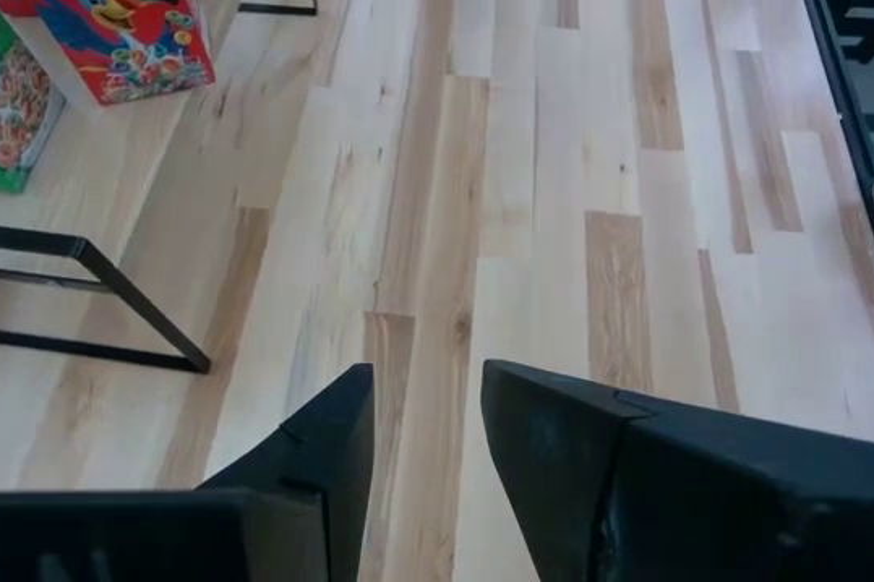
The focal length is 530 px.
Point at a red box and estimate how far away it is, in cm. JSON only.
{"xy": [133, 39], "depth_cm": 27.5}
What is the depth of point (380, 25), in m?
0.550
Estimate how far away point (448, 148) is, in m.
0.476
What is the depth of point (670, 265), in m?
0.420
